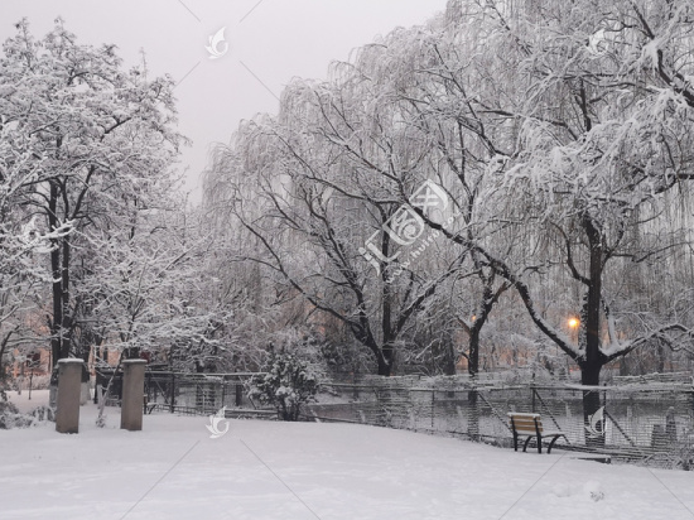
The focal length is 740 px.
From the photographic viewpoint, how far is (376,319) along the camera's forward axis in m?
23.9

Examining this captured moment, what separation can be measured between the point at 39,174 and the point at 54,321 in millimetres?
4979

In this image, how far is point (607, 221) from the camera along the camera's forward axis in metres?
11.8

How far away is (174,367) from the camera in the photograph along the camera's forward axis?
1210 inches

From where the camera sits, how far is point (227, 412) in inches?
914

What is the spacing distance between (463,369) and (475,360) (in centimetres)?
1363

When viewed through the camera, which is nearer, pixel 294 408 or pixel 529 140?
pixel 529 140

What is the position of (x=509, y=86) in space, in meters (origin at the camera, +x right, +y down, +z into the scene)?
(3.56, -3.81, 15.79)

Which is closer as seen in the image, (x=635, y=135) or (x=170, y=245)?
(x=635, y=135)

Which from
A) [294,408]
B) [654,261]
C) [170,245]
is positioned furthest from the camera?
[170,245]

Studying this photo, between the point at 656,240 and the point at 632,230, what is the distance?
33.9 inches

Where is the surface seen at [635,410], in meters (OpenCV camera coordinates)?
(5.67, 2.96, 14.16)

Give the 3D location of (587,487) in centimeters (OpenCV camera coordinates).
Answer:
(305, 288, 921)

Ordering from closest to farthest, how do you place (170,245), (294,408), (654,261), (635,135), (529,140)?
(635,135)
(529,140)
(654,261)
(294,408)
(170,245)

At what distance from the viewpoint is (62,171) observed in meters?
20.0

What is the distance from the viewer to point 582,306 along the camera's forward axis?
16.3 m

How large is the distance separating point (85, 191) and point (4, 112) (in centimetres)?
278

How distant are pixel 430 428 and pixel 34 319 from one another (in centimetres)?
2641

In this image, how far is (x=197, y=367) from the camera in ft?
100

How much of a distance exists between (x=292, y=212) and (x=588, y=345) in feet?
36.4

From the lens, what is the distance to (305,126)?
72.8 feet

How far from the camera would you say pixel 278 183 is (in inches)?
924

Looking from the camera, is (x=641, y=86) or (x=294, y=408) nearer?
(x=641, y=86)
